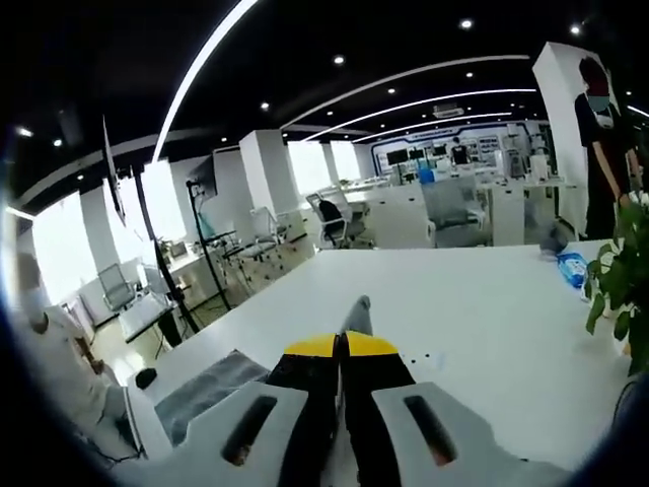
**Question:** How far is point (464, 224) from me, looking through this camera in meters?
**Answer:** 1.98

**Question:** Point (445, 194) is how far from the camera in meters?
**Answer:** 2.02

**Question:** Which is farther from the spot the photo was taken from, point (333, 175) or point (502, 203)?
**Answer:** point (333, 175)

**Question:** delta depth point (421, 161) vs point (205, 248) in meters?
**Answer:** 3.43

**Question:** Where along the depth axis is point (353, 213), counting from the camera in meters?
**Answer:** 3.08

